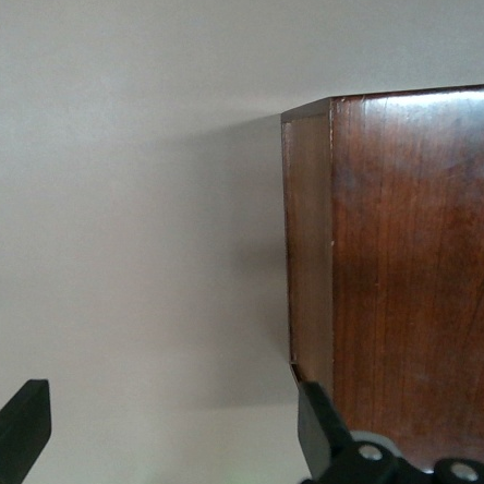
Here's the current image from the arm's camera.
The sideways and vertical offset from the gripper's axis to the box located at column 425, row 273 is 20cm right and 2cm up.
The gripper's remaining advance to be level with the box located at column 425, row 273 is 19cm.
